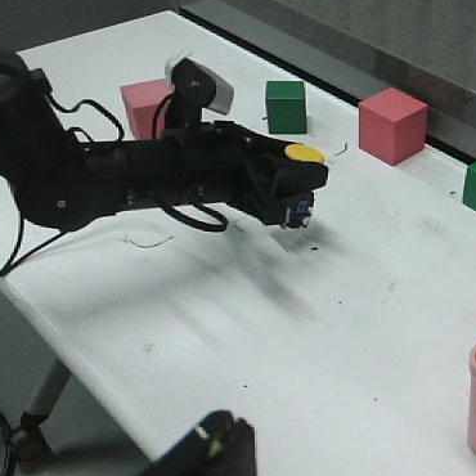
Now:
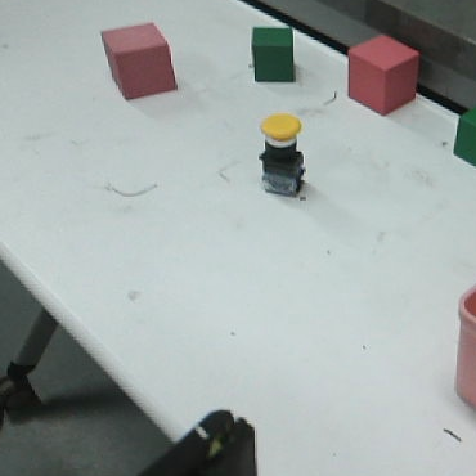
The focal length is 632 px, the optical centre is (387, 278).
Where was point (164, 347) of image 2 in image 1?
[177, 400]
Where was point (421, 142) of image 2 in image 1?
[430, 191]
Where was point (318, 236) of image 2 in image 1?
[329, 285]
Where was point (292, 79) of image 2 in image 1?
[304, 130]
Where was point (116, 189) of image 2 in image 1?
[132, 241]
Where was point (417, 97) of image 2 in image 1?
[426, 147]
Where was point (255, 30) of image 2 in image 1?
[268, 83]
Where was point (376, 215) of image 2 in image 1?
[386, 264]
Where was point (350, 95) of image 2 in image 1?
[360, 146]
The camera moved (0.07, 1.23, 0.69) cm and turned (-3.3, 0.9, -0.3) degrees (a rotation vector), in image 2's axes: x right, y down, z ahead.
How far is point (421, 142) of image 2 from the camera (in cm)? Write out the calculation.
Match in image 1: (430, 191)
Lens distortion: small
With the camera's turn undone = (430, 191) rotated by (3.3, -0.9, 0.3) degrees = (421, 154)
Parallax in y = 154 − 142 = 12 px
Pixels from centre = 154 − 278 = -124 px
Depth = (focal length × move down − pixels from centre × move ahead) ÷ parallax = (632 × 1.23 − (-124) × 0.69) ÷ 12 = (777.36 − (-85.56)) ÷ 12 = 862.92 ÷ 12 = 71.9 cm
